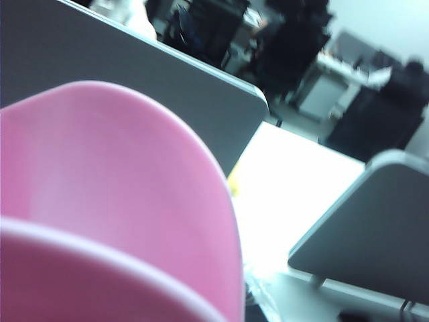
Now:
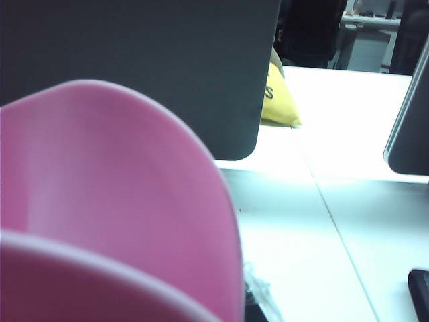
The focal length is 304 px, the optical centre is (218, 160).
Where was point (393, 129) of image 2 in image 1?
[298, 247]
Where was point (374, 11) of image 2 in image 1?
[344, 56]
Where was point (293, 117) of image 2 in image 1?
[236, 191]
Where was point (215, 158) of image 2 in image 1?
hidden
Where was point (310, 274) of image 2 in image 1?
out of view
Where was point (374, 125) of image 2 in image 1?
[295, 211]
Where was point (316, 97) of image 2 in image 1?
[261, 165]
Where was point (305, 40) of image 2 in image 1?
[277, 68]
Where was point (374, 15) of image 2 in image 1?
[343, 60]
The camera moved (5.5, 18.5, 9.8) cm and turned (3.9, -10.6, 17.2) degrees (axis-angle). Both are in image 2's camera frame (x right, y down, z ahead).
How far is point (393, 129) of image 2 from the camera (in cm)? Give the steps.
Match in image 1: (298, 247)
Lens distortion: small
Corrected for the turn = (298, 247) rotated by (-3.9, 10.6, -17.2) degrees = (392, 238)
Shift in y = 238 - 129 = 109 px
Pixels from centre = 238 - 160 = 78 px
Depth = (focal length · move down - pixels from centre · move ahead) / shift = (304 · 18.5 - 78 · 9.8) / 109 = (5624 - 764.4) / 109 = 4859.6 / 109 = 44.6 cm
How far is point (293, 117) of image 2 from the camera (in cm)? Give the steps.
Match in image 1: (236, 191)
Lens distortion: small
Corrected for the turn = (236, 191) rotated by (-3.9, 10.6, -17.2) degrees = (305, 198)
Shift in y = 198 - 117 = 81 px
Pixels from centre = 198 - 160 = 38 px
Depth = (focal length · move down - pixels from centre · move ahead) / shift = (304 · 18.5 - 38 · 9.8) / 81 = (5624 - 372.4) / 81 = 5251.6 / 81 = 64.8 cm
